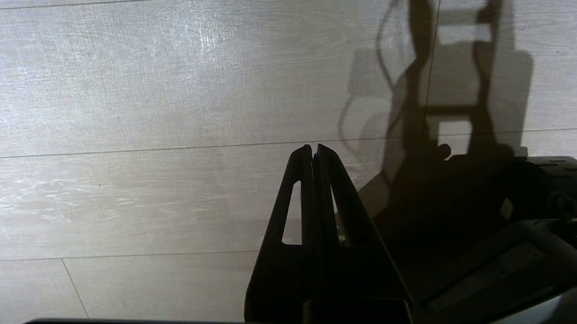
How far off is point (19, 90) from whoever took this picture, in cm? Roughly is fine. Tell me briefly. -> Point (19, 90) sits 42 cm from the camera.
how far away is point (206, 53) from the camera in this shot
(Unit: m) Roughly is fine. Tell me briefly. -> Looking through the camera, point (206, 53) is about 0.40 m away.
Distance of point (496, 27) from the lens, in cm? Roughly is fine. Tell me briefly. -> The distance between the lens and point (496, 27) is 39 cm.
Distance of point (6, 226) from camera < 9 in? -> no
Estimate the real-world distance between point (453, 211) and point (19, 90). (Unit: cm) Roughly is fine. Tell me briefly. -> distance from point (453, 211) to point (19, 90) is roughly 67 cm
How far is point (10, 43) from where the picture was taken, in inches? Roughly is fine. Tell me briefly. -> Relative to the camera, point (10, 43) sits at a depth of 16 in.
